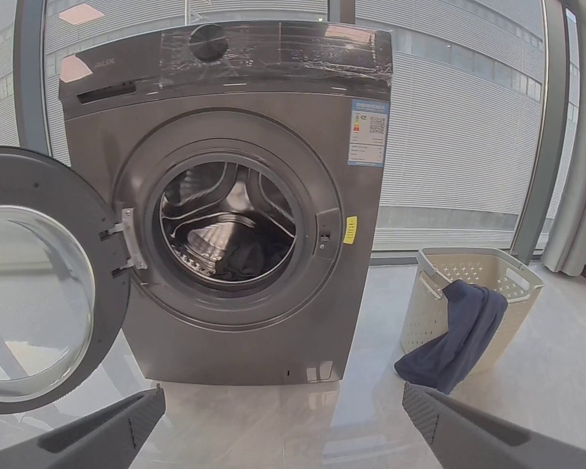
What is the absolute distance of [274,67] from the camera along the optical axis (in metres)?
0.356

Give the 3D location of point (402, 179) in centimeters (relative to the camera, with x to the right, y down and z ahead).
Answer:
(57.7, -29.6, 129.3)

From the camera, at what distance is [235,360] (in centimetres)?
58.8

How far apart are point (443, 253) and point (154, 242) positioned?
0.812m

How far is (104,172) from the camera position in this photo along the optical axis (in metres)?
0.395

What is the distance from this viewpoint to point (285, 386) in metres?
0.652

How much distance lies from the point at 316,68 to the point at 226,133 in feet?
0.583

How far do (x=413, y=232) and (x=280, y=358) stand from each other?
115.7 cm

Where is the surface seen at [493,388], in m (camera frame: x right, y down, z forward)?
(0.663, 0.476, 0.604)

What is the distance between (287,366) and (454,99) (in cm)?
148.2

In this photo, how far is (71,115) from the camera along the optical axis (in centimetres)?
34.5

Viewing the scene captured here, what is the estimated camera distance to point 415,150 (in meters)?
1.238

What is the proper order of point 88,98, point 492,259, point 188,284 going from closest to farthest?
point 88,98
point 188,284
point 492,259

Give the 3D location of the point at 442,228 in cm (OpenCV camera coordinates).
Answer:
(91.5, -5.5, 144.0)

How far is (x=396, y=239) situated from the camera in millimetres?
1424

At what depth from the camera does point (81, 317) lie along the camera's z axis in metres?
0.354

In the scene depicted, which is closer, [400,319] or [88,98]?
[88,98]

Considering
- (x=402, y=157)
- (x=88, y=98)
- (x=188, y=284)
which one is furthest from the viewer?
(x=402, y=157)

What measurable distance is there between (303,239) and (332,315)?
201mm

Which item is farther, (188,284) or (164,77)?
(188,284)

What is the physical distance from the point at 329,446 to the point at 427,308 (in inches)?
17.79

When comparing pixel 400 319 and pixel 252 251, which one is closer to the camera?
pixel 252 251

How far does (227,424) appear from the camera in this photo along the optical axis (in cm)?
52.8
